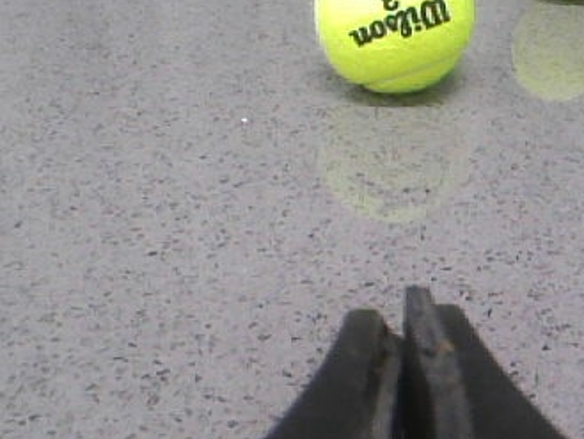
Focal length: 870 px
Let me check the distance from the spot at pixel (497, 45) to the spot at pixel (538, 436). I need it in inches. 14.8 inches
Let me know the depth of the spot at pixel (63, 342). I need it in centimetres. 24.1 centimetres
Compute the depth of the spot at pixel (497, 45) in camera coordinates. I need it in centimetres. 43.3 centimetres
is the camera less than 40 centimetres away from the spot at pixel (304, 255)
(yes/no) yes
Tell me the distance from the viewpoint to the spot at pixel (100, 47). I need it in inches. 17.5 inches
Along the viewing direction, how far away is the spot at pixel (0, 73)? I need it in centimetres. 41.3 centimetres
